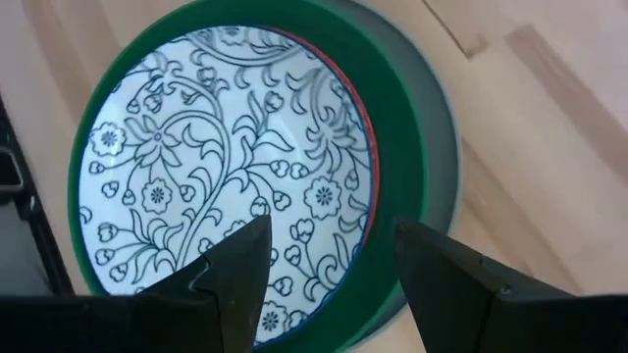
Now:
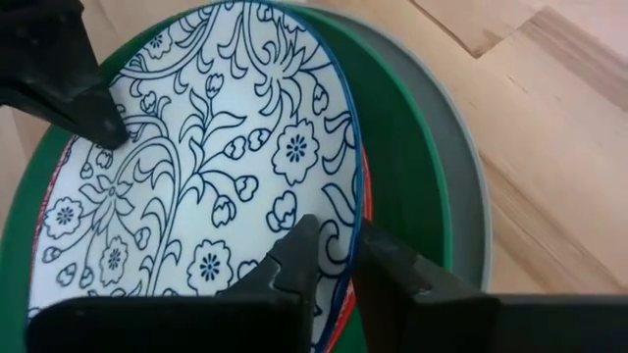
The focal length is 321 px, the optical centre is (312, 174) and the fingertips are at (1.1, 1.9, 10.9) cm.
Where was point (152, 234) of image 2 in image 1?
[197, 195]
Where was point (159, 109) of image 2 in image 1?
[216, 88]
